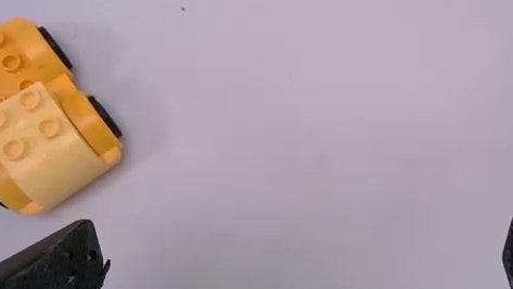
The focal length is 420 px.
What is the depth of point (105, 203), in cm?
21.7
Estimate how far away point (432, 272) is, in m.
0.240
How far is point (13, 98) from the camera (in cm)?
18.8
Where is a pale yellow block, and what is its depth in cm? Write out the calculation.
Position in the image: (48, 158)
Edge pixels: (6, 100), (74, 192)
Span in pixels = √((74 - 6)² + (192 - 100)²) = 114 px
Actual span ≈ 5.3 cm
Distance from the camera = focal length × actual span / span in pixels = 420 × 5.3 / 114 = 19.5 cm
